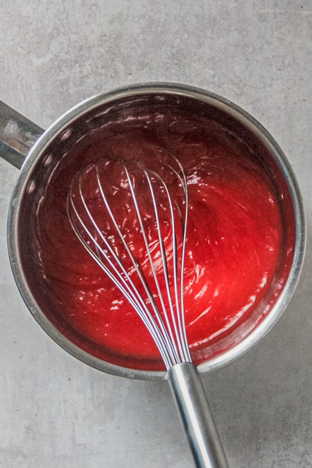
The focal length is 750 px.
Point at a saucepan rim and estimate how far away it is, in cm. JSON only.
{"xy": [114, 96], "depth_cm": 41.5}
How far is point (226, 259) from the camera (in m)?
0.462
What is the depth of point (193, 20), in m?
0.520
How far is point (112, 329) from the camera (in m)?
0.456
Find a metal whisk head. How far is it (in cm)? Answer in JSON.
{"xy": [138, 238], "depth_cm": 47.9}
